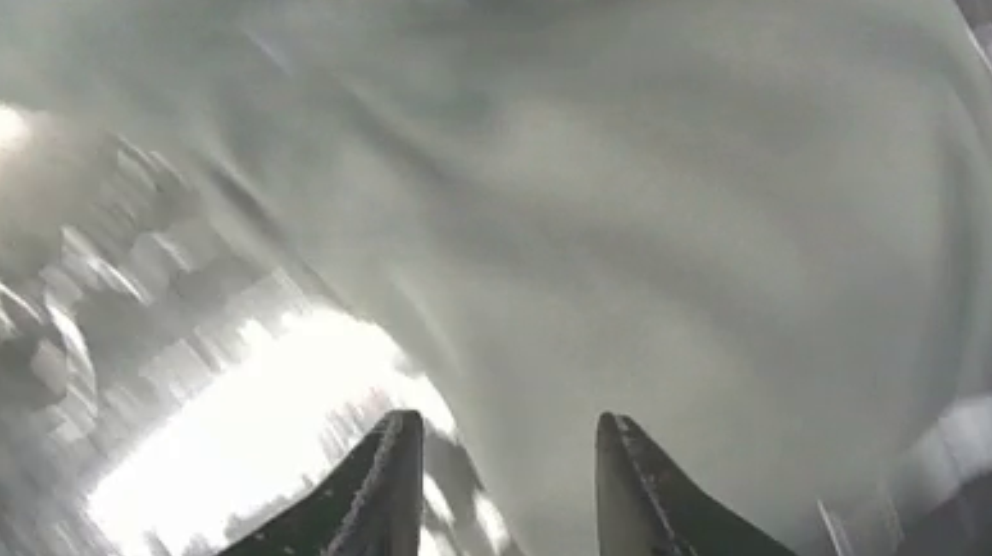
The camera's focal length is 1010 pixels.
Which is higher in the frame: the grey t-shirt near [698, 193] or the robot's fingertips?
The grey t-shirt near [698, 193]
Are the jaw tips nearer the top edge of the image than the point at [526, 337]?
No
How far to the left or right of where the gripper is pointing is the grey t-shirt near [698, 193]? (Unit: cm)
Right by 5.7 cm
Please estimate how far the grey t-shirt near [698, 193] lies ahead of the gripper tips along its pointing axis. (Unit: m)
0.139 m
